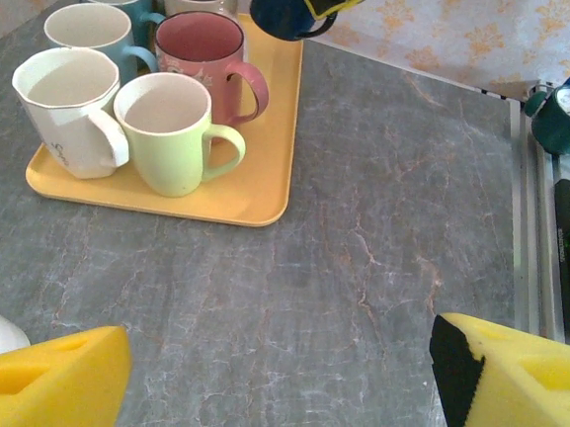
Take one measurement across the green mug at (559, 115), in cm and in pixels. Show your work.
Physical size ~ 8.8 cm
Opposite edges: (559, 87), (559, 154)
Apparent size = 154 - 87 = 67 px
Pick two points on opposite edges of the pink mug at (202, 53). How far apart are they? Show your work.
Physical size ~ 12.6 cm
Opposite edges: (183, 12), (235, 124)
Apparent size = sqrt((235 - 183)**2 + (124 - 12)**2) = 123 px
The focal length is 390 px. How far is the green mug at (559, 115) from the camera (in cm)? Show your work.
Distance from the camera = focal length * physical size / apparent size = 390 * 8.8 / 67 = 51.2 cm
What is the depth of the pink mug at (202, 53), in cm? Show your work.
Distance from the camera = focal length * physical size / apparent size = 390 * 12.6 / 123 = 40.0 cm
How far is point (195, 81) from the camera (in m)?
0.36
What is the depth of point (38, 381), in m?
0.07
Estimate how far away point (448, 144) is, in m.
0.50
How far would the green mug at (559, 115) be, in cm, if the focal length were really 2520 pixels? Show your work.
Distance from the camera = focal length * physical size / apparent size = 2520 * 8.8 / 67 = 331.0 cm
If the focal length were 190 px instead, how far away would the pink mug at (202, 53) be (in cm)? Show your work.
Distance from the camera = focal length * physical size / apparent size = 190 * 12.6 / 123 = 19.5 cm
